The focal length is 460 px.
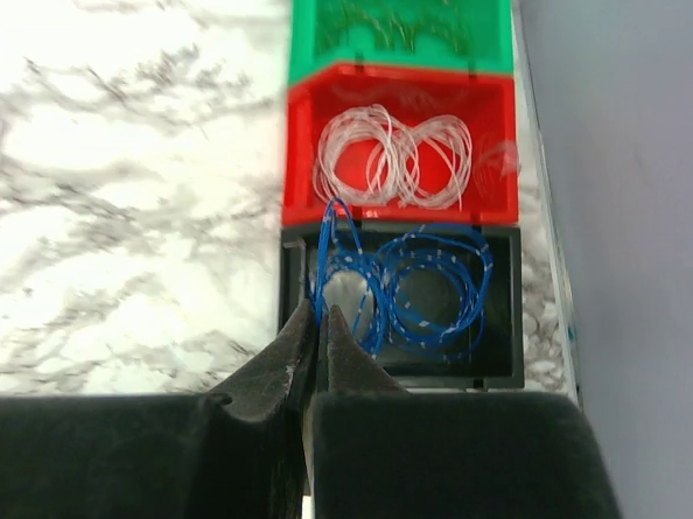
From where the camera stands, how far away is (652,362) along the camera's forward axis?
14.44 inches

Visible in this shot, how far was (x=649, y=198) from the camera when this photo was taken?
36.1cm

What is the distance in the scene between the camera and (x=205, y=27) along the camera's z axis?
423 millimetres

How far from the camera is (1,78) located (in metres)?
0.39

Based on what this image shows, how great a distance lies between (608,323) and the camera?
408mm

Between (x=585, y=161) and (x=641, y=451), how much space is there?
0.26 meters

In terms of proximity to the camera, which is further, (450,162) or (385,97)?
(450,162)

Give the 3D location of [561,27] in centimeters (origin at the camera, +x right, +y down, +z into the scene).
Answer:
(21.2, -22.9, 44.6)

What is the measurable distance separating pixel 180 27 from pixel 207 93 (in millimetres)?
71

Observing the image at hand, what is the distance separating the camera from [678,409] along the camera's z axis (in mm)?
346

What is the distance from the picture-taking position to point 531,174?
442 mm

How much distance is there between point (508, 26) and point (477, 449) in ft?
1.35

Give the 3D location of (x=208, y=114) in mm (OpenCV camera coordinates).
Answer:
(-126, -131, 411)

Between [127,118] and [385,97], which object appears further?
[127,118]

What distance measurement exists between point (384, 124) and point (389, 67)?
2.59 inches

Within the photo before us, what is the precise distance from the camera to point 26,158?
387 millimetres

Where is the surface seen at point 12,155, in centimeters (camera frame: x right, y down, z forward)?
(-28.8, -8.9, 38.6)

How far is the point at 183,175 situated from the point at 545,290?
0.35m

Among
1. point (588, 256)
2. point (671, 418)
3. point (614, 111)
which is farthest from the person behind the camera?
point (588, 256)

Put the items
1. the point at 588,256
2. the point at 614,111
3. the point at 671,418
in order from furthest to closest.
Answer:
the point at 588,256 > the point at 614,111 > the point at 671,418

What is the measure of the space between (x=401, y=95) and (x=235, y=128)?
0.15 meters

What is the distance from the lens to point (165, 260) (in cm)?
39.0

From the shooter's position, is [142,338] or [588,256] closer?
[142,338]
